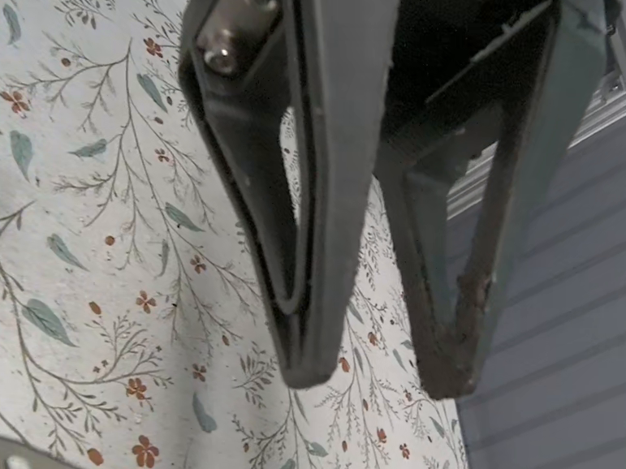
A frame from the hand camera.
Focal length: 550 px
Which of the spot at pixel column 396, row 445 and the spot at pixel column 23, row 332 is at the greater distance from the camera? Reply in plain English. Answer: It's the spot at pixel column 396, row 445.
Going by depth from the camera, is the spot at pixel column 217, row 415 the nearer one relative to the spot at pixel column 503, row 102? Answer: No
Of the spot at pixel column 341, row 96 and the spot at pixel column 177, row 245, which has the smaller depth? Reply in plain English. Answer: The spot at pixel column 341, row 96.
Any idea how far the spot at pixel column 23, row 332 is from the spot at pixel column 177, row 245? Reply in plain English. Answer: The distance is about 13.4 cm.
